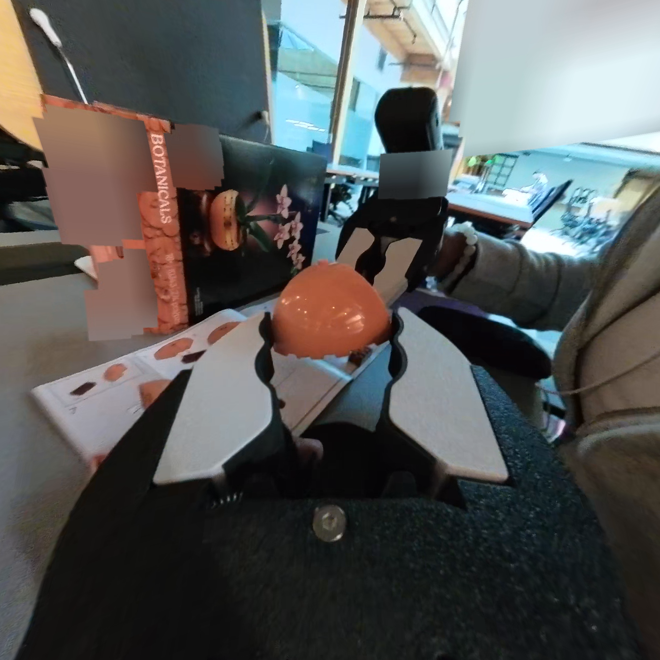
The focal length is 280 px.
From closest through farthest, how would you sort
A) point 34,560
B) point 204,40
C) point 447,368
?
point 447,368 < point 34,560 < point 204,40

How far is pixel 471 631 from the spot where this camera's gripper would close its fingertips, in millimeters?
119

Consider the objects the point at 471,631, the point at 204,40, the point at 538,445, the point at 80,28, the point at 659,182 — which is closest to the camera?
the point at 471,631

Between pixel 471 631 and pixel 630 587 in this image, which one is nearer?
pixel 471 631

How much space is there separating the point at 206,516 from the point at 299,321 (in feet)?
0.24

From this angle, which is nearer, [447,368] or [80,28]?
[447,368]

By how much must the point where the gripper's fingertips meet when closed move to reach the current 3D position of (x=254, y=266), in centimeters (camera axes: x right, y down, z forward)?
(-10.0, -7.5, 22.0)

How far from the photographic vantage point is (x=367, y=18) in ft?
14.54

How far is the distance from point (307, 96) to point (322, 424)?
570.5 cm

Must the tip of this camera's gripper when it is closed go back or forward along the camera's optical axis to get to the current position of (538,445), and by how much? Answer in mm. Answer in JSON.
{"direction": "back", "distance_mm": 78}

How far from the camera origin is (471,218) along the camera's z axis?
1731mm

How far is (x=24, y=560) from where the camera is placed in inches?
5.23

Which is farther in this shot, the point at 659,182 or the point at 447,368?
the point at 659,182

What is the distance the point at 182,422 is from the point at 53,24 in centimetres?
38.2

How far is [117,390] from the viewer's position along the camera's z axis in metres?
0.22

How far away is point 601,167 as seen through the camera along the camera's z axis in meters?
4.64

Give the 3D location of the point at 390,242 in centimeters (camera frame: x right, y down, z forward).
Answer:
(5.9, -8.6, 27.1)

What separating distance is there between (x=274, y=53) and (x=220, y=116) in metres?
5.37

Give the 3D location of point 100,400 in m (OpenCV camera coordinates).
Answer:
(-0.177, 0.054, 0.214)

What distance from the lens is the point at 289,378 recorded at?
0.27 m

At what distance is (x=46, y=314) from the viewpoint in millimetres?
285

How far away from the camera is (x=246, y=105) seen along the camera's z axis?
405 mm

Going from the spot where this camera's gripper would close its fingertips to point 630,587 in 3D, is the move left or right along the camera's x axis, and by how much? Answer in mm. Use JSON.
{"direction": "right", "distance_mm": 152}

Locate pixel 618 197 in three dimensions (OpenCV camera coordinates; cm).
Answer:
(484.6, -222.8, 464.4)

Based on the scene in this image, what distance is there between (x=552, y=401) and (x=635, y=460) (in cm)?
19.9

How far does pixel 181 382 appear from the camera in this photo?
0.282 ft

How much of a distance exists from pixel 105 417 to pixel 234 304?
0.19 metres
